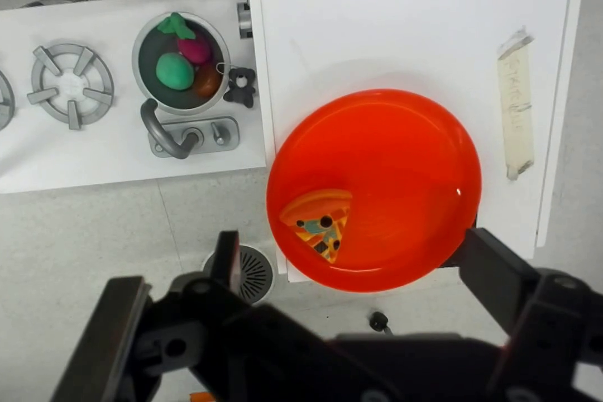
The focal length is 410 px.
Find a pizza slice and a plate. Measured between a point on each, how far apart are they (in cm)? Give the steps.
Pizza slice: pixel (314, 215), depth ≈ 35.9 cm
Plate: pixel (381, 147), depth ≈ 35.1 cm
Offset in the image plane ≈ 8.2 cm
Depth offset = 35.9 − 35.1 = 0.8 cm
Straight-line distance = √(offset in the image plane² + depth offset²) = √(8.2² + 0.8²) = 8.2 cm
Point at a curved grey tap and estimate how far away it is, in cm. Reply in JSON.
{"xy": [178, 149], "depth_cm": 58.5}
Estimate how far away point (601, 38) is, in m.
1.14
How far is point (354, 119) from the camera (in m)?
0.34
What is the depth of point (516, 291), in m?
0.13
